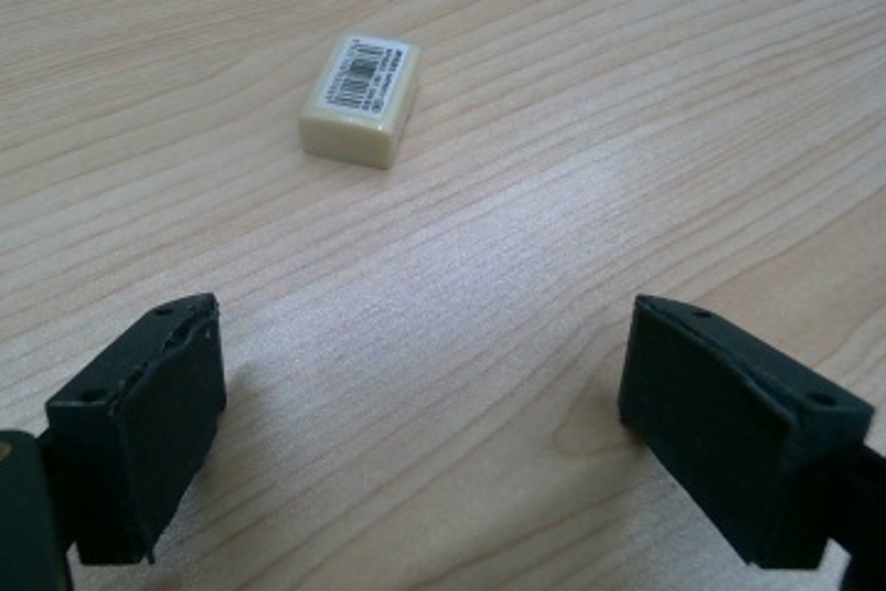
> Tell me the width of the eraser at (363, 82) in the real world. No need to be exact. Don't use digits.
Two centimetres
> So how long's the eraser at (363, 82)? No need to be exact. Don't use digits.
Three centimetres
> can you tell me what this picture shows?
it shows a small cream block with a barcode sticker, probably an eraser, on a light wood-grain surface, with two black gripper fingers in the foreground.
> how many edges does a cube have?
a cube has 12 edges.
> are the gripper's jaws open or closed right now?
they're open, with a wide gap between them.
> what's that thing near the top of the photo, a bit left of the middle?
it looks like a cream-coloured eraser with a white barcode label on top.
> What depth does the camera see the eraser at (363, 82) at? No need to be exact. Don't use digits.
Thirteen centimetres
